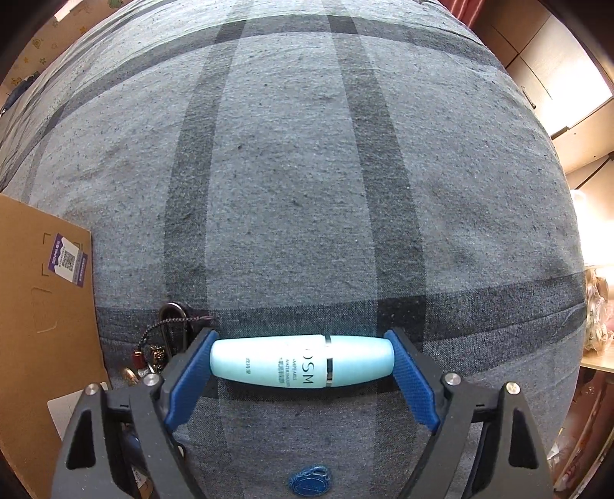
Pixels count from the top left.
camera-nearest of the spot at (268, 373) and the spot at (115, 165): the spot at (268, 373)
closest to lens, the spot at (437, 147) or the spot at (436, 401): the spot at (436, 401)
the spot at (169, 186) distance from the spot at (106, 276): 7.8 cm
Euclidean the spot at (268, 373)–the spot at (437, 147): 16.8 cm
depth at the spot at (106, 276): 12.1 cm
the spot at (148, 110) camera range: 13.4 cm
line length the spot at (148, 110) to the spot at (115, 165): 5.5 cm
